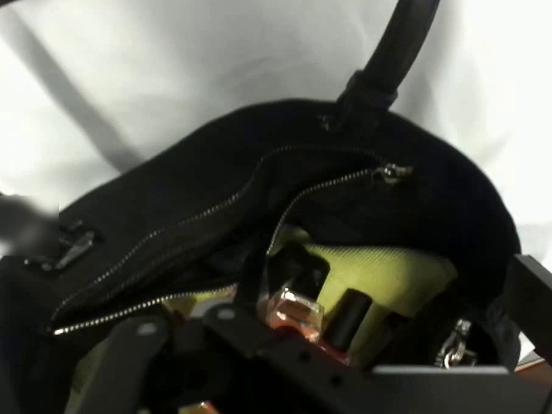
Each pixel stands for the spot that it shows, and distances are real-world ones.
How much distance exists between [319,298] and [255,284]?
0.506 feet

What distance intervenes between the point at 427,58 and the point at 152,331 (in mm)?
219

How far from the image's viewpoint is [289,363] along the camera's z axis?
89mm

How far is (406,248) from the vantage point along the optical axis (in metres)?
0.265

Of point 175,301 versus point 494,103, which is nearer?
point 175,301

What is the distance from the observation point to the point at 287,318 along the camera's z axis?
0.250 meters

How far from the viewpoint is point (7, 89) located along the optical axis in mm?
249

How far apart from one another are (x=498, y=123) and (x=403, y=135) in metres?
0.122

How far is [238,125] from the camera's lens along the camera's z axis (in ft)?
0.597

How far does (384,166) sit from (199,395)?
14.5cm

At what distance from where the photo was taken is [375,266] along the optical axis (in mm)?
270

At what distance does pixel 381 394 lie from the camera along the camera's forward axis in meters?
0.077

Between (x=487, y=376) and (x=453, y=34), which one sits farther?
(x=453, y=34)

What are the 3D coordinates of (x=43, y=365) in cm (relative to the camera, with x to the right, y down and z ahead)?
(-10.5, 7.2, 20.9)

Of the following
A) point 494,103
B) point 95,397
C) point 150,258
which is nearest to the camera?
point 95,397

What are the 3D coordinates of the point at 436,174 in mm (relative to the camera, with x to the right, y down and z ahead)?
(76, -15, 206)

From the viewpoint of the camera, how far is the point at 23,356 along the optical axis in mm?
190

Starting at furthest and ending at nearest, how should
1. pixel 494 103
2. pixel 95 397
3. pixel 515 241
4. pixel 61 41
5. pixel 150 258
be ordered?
pixel 494 103 → pixel 61 41 → pixel 150 258 → pixel 515 241 → pixel 95 397

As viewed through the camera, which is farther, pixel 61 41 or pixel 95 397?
pixel 61 41

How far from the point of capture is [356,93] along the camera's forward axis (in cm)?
16.7

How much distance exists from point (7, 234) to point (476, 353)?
0.194m

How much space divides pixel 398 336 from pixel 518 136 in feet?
0.488

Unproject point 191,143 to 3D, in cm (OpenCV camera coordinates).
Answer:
(-3.3, -2.5, 17.9)
